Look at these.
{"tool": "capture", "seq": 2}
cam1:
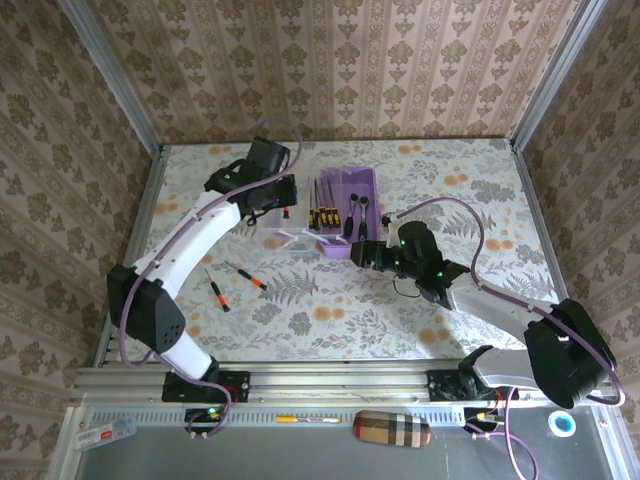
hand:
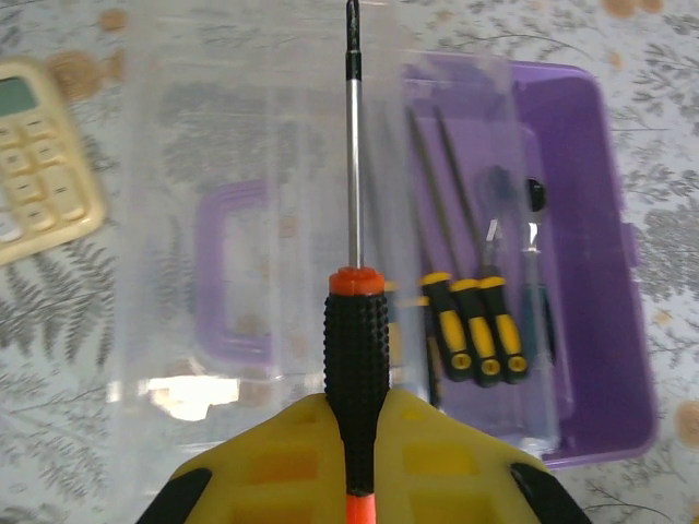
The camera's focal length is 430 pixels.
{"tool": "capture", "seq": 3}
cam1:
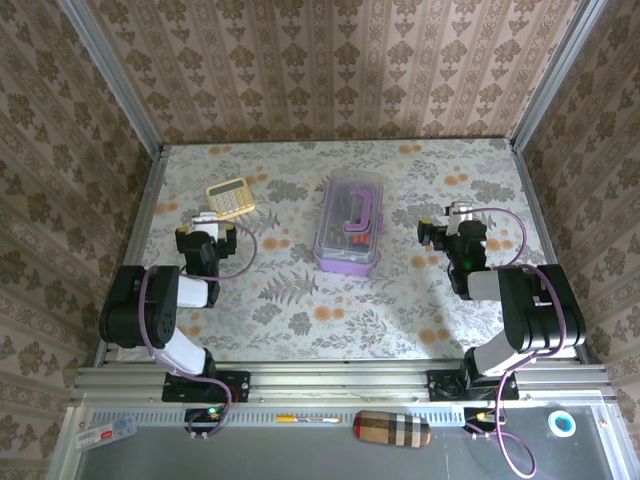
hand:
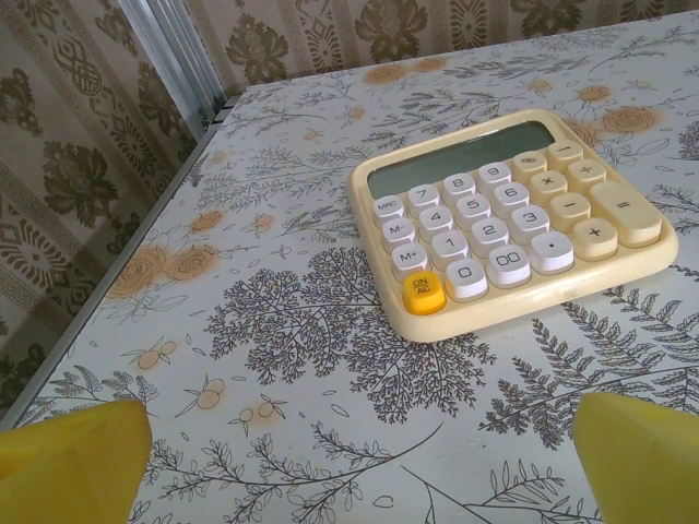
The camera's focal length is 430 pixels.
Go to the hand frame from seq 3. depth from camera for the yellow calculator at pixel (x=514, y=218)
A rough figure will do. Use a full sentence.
The camera sees the yellow calculator at pixel (x=514, y=218) at a depth of 190 millimetres.
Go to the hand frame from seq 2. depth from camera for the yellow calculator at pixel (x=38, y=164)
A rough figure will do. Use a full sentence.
The z-distance from the camera to the yellow calculator at pixel (x=38, y=164) is 265 millimetres.
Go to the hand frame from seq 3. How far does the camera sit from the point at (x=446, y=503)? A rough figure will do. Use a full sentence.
Looking through the camera, the point at (x=446, y=503) is about 143 millimetres away.
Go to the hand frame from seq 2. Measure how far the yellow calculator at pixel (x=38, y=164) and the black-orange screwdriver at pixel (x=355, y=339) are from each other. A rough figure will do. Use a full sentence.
The estimated distance from the black-orange screwdriver at pixel (x=355, y=339) to the yellow calculator at pixel (x=38, y=164) is 280 millimetres.
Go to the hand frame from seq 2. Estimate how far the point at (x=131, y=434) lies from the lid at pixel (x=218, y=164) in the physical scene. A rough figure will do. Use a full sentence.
Measured point to point, the lid at pixel (x=218, y=164) and the point at (x=131, y=434) are 192 millimetres apart.
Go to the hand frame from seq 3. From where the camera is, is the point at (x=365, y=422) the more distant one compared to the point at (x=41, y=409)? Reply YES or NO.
NO.
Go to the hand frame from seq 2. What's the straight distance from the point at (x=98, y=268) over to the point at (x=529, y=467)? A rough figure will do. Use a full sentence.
A straight line from the point at (x=98, y=268) to the point at (x=529, y=467) would be 297 millimetres long.
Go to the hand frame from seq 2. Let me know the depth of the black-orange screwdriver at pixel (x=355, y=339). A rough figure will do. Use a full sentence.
Seen from the camera, the black-orange screwdriver at pixel (x=355, y=339) lies at a depth of 84 millimetres.
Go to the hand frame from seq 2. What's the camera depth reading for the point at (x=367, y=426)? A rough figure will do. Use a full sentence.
The point at (x=367, y=426) has a depth from the camera of 83 millimetres.
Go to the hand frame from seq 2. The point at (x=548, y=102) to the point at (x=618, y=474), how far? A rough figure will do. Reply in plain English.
Straight-line distance, the point at (x=548, y=102) to the point at (x=618, y=474): 297 millimetres.
